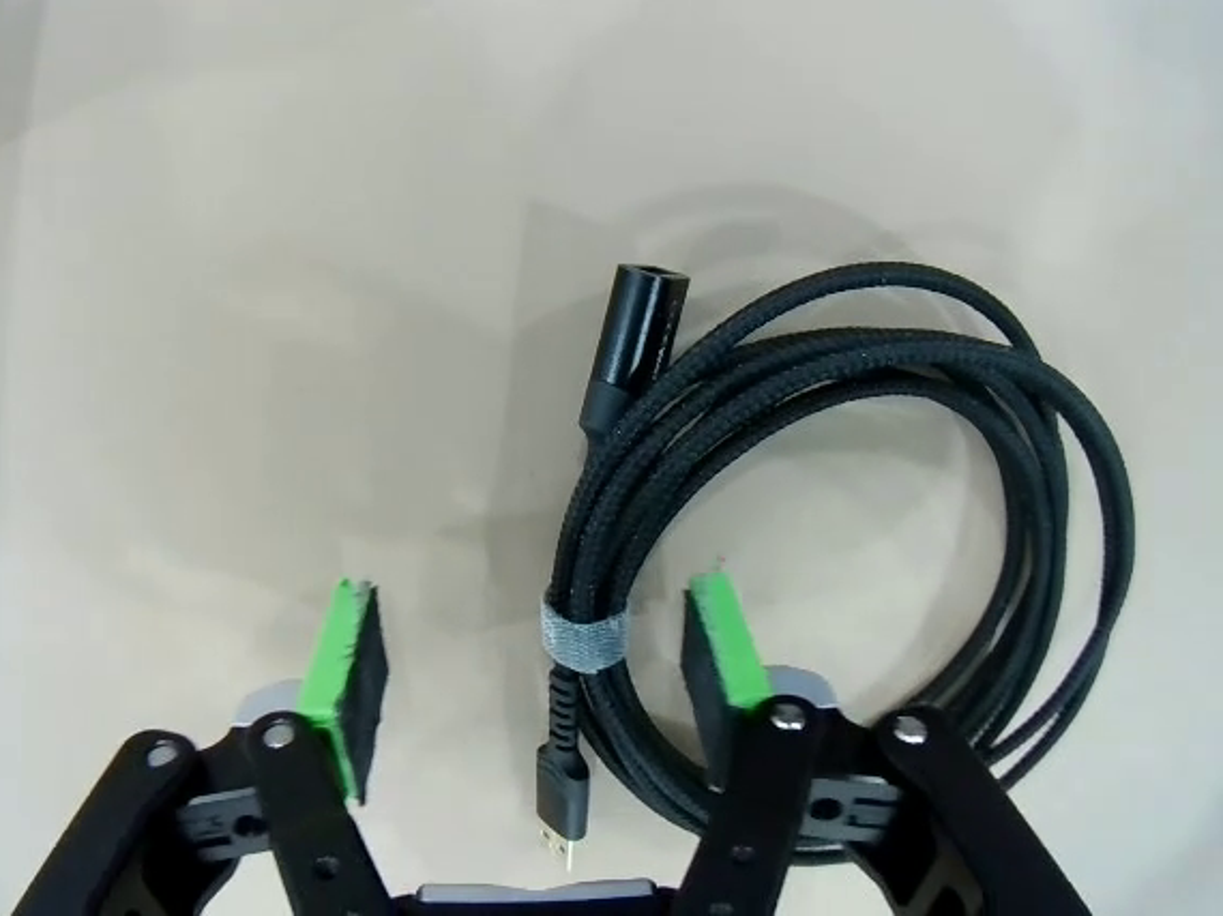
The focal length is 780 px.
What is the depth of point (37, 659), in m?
0.168
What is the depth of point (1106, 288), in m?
0.151
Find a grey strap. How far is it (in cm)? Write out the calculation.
Pixel: (586, 638)
Edge pixels: (543, 637), (627, 644)
Size in the image = sqrt((627 - 543)^2 + (644 - 637)^2) = 84 px
Actual size: about 1.6 cm
Depth = focal length * actual size / size in the image = 780 * 1.6 / 84 = 14.9 cm
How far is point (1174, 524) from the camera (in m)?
0.165
